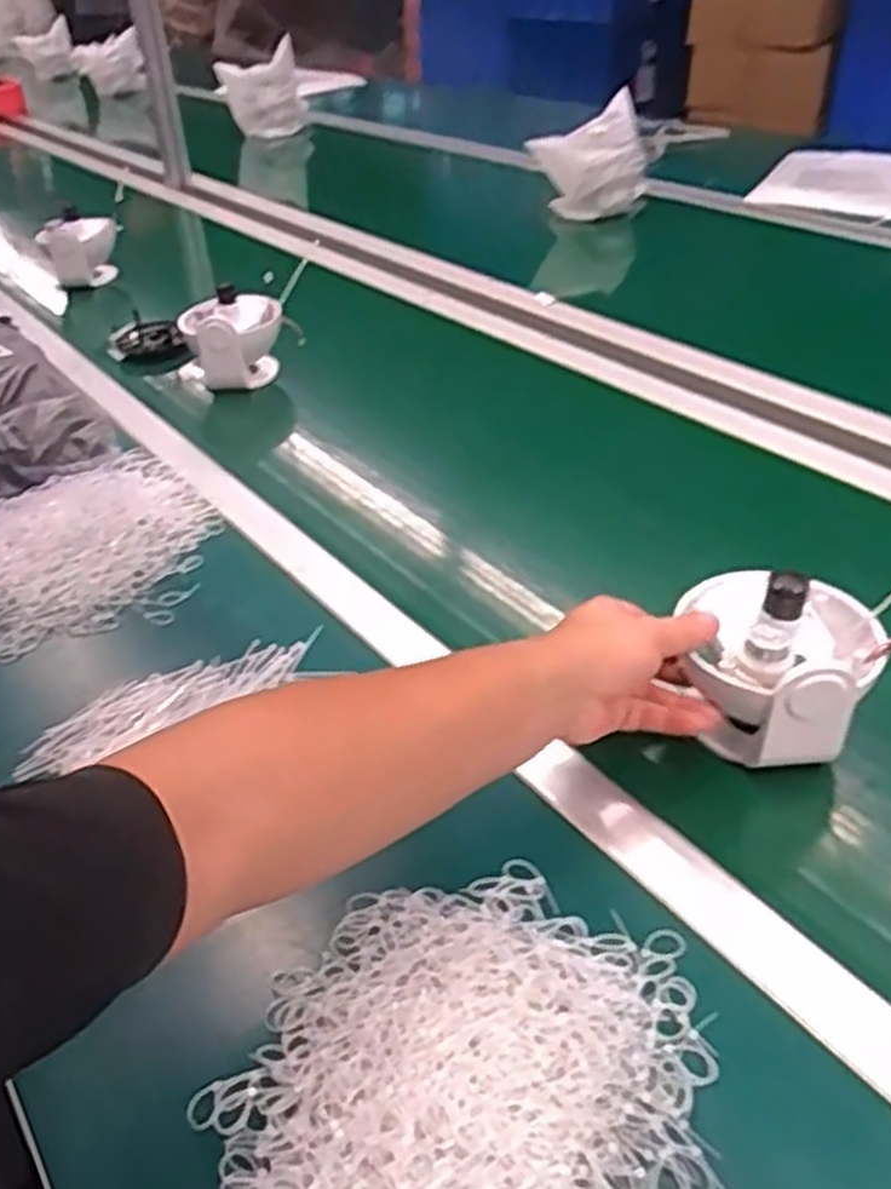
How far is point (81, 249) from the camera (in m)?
1.500
